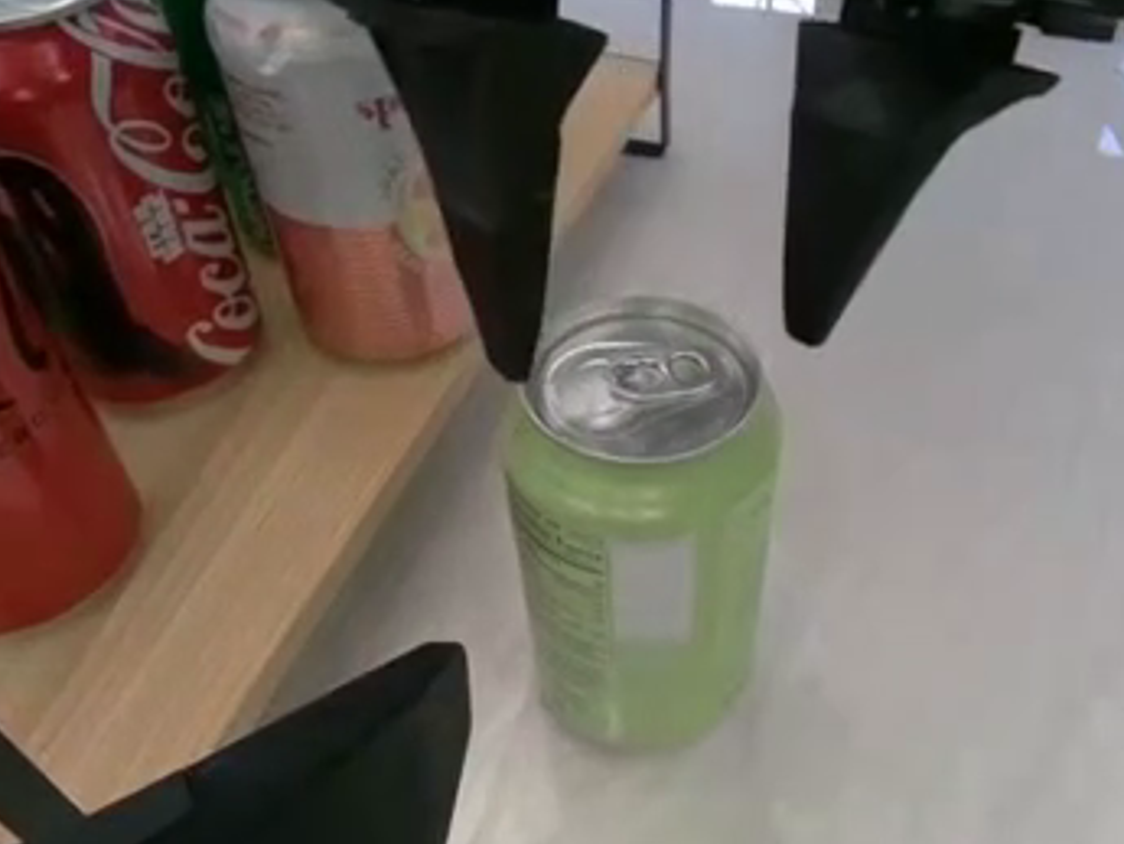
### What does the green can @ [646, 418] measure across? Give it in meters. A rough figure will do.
0.06 metres

